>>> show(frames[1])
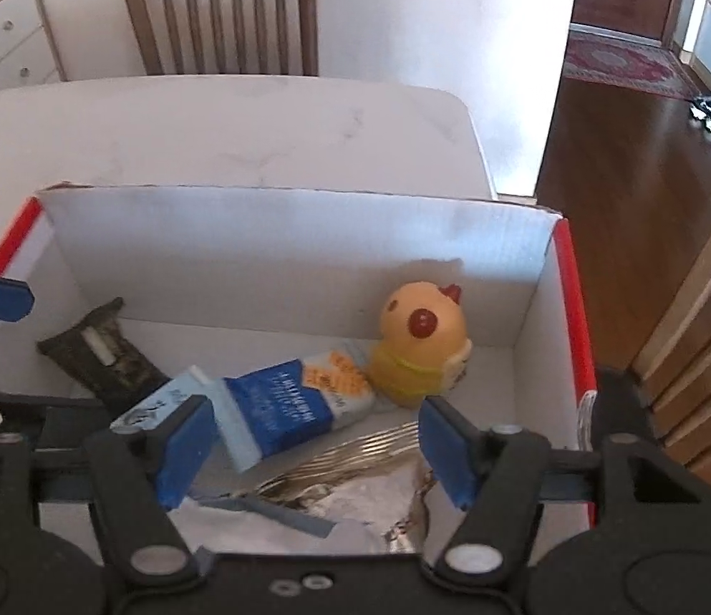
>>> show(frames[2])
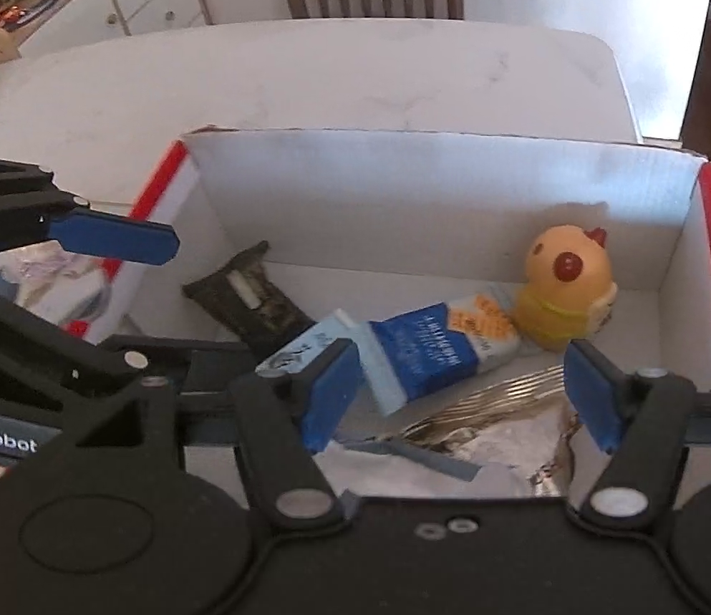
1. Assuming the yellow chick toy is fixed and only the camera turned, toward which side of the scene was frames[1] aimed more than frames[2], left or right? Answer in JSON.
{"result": "right"}
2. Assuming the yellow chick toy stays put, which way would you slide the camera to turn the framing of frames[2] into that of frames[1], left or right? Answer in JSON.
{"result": "right"}
